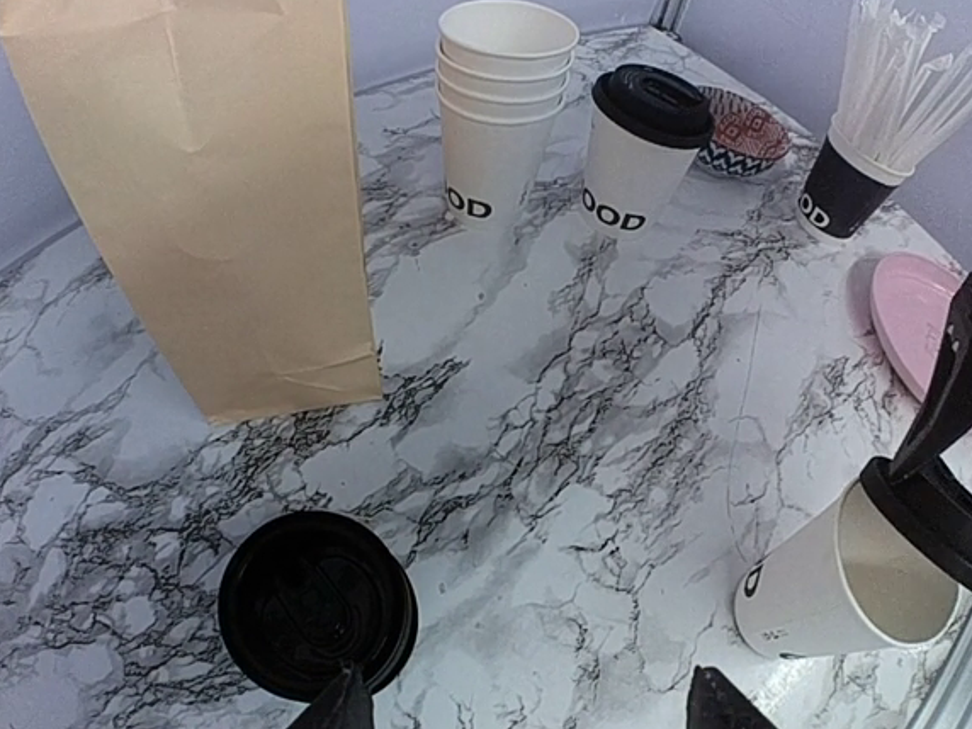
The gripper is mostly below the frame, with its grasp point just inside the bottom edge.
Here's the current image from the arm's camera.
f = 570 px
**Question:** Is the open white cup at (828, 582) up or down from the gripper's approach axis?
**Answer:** In the tool frame, the vertical direction toward the open white cup at (828, 582) is down.

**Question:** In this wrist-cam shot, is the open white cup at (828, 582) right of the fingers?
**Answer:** Yes.

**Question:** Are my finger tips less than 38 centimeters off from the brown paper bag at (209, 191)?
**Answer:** Yes.

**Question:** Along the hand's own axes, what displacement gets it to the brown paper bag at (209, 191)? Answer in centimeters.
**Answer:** The gripper should go 11.4 centimeters left, 8.3 centimeters up and 12.8 centimeters forward.

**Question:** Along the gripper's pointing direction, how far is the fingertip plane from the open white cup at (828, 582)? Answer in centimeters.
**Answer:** 10.5 centimeters ahead.

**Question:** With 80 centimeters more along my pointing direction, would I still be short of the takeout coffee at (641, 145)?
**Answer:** No.

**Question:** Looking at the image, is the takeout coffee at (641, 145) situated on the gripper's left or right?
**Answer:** Right, that's it.

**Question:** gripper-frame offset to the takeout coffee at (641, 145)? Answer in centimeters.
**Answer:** Using the gripper's own axes, the move from the fingertips to the takeout coffee at (641, 145) is 7.5 centimeters right, 9.7 centimeters up and 32.2 centimeters forward.

